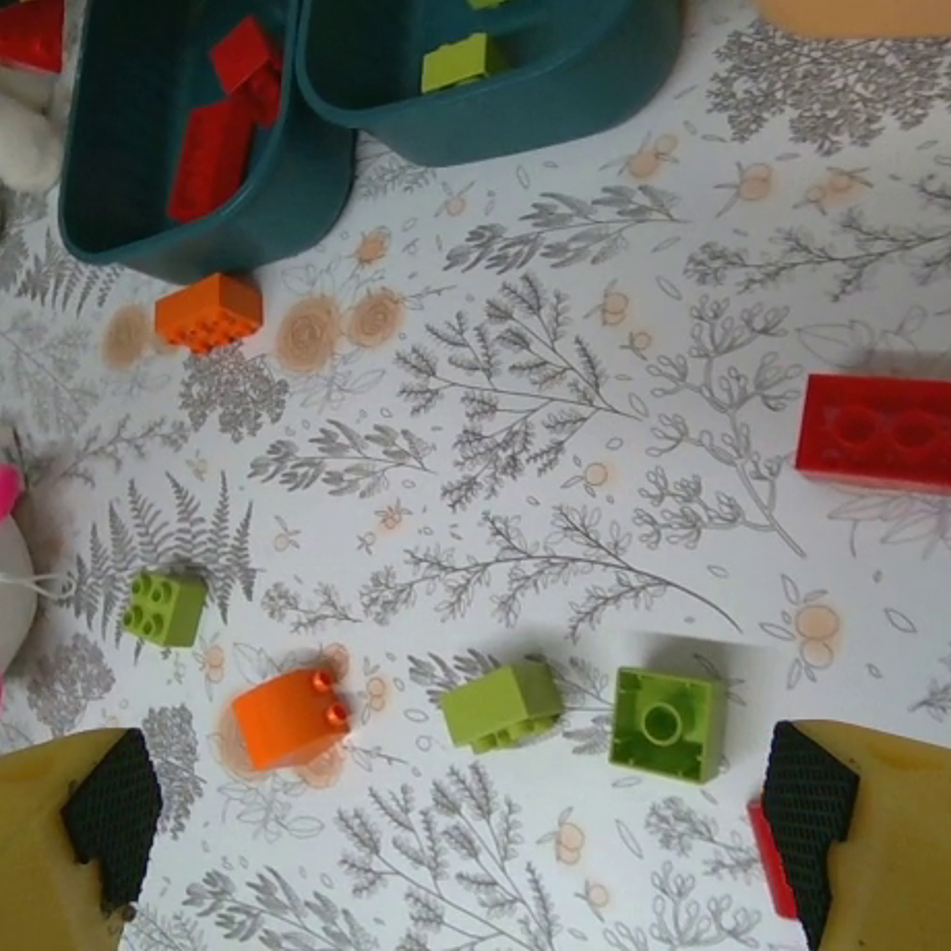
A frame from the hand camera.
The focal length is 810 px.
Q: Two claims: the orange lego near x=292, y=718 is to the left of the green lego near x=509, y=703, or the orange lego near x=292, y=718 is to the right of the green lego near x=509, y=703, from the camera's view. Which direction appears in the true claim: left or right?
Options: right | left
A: left
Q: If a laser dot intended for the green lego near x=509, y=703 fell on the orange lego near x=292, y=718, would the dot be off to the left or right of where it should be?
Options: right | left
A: left
